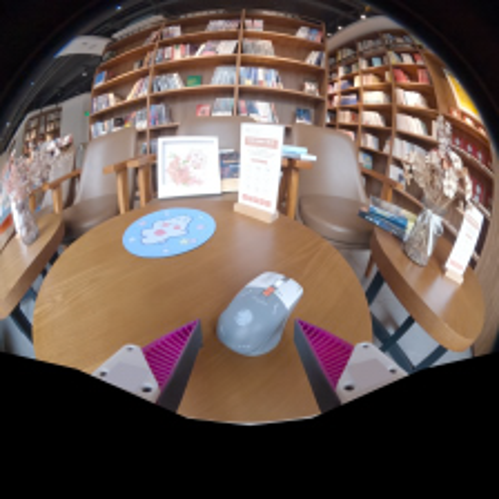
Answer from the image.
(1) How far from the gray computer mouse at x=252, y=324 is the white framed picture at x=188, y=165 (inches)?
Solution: 31.8 inches
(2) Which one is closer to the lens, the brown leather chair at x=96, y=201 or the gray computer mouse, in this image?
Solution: the gray computer mouse
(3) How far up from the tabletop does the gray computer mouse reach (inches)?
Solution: 1.5 inches
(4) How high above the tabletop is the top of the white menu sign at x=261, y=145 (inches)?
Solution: 8.1 inches
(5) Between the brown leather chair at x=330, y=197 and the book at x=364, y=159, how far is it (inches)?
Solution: 87.0 inches
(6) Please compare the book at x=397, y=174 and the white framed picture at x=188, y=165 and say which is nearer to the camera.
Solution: the white framed picture
